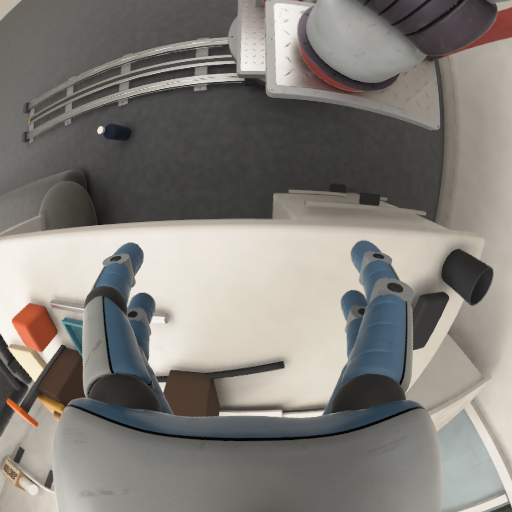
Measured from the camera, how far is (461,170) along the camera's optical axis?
2.599 feet

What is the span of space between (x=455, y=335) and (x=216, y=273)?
1423 millimetres

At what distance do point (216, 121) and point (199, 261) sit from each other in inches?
32.77

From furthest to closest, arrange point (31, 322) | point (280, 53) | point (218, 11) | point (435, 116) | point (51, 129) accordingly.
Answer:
point (51, 129) > point (218, 11) > point (31, 322) > point (435, 116) > point (280, 53)

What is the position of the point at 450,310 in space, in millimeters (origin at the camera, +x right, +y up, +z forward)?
(498, -140, 391)

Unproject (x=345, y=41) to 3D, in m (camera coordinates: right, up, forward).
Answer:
(0.106, 0.254, 0.153)

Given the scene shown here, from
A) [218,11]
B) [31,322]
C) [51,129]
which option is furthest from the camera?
[51,129]

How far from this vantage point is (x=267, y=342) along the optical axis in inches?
15.23

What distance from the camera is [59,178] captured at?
752mm

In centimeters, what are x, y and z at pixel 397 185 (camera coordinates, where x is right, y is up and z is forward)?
(77.9, 38.8, 98.7)

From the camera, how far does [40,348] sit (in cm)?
30.6

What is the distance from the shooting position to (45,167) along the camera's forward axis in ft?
2.781

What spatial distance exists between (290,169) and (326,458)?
104.7 cm

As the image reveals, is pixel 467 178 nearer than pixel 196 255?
No

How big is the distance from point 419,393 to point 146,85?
1781mm

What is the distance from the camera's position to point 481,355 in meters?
0.620

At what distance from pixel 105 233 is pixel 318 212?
43.8 centimetres

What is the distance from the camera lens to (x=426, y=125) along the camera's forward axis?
10.74 inches

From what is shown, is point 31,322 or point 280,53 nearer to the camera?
point 280,53

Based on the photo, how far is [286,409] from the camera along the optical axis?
50.8 centimetres

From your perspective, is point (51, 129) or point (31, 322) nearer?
point (31, 322)

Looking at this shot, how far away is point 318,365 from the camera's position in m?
0.424

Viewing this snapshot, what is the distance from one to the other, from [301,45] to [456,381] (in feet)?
3.990
